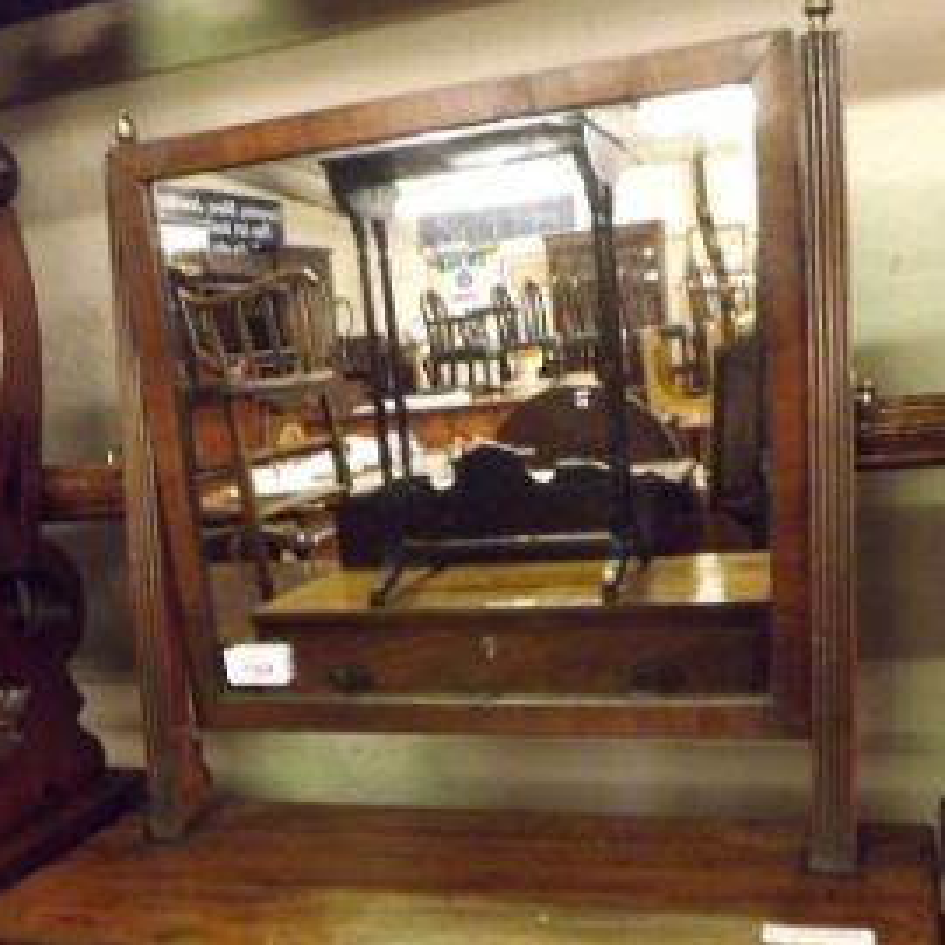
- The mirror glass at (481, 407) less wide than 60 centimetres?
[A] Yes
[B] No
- [A] Yes
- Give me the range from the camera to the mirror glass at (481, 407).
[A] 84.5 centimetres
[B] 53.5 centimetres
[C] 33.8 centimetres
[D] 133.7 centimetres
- [A] 84.5 centimetres
